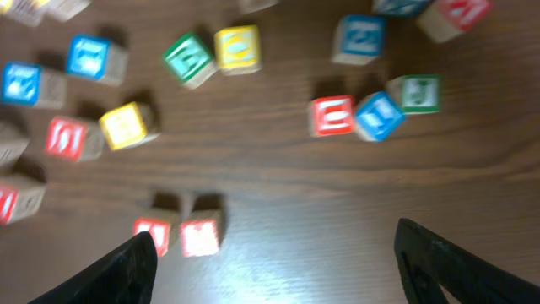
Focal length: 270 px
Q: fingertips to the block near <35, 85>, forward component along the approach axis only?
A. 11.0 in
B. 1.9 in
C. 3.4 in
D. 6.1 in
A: D
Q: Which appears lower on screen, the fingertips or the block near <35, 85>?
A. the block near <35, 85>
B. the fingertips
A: B
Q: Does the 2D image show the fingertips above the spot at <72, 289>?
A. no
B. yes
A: B
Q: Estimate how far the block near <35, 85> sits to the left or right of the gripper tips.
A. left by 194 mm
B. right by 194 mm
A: A
